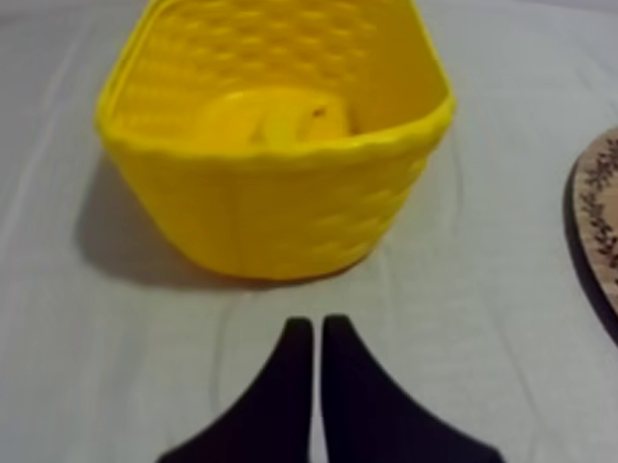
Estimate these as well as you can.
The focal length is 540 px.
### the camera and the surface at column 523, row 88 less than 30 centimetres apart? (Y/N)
N.

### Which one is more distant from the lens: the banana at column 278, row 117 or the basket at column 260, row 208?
The banana.

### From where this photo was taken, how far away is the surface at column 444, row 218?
38 centimetres.

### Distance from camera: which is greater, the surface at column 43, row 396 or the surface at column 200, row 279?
The surface at column 200, row 279.

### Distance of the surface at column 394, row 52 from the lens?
37 centimetres.

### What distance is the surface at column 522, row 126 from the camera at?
45 centimetres.

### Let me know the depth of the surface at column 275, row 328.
31 centimetres.

